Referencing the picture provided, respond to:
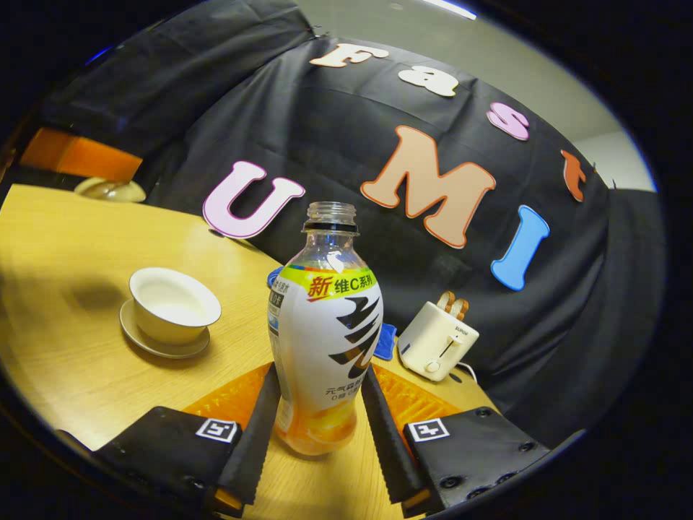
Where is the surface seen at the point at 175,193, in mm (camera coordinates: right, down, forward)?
(-593, -276, 609)

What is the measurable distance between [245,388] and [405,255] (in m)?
0.583

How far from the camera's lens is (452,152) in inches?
23.68

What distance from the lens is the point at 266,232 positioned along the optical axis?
0.685 m

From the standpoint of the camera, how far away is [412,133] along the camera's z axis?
0.613 m

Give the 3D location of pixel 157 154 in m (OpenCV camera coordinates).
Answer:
(-0.681, -0.458, 0.540)

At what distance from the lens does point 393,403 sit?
0.280 ft

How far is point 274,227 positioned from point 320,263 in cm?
63.5

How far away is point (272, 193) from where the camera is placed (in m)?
0.661

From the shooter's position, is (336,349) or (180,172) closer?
(336,349)

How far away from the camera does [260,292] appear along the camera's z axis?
424mm

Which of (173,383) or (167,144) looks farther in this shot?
(167,144)

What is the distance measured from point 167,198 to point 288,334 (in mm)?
850

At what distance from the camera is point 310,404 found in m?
0.091

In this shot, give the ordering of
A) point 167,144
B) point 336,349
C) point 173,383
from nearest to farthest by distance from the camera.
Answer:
point 336,349 < point 173,383 < point 167,144

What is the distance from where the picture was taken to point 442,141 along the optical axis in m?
0.606

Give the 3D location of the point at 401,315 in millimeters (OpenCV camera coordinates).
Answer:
(161, 178, 628)

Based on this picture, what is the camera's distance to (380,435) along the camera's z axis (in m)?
0.068

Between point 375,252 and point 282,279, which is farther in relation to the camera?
point 375,252

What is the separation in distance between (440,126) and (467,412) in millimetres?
842

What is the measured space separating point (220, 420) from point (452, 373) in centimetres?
65.8

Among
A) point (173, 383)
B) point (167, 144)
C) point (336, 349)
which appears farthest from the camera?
point (167, 144)

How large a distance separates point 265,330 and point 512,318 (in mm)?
691
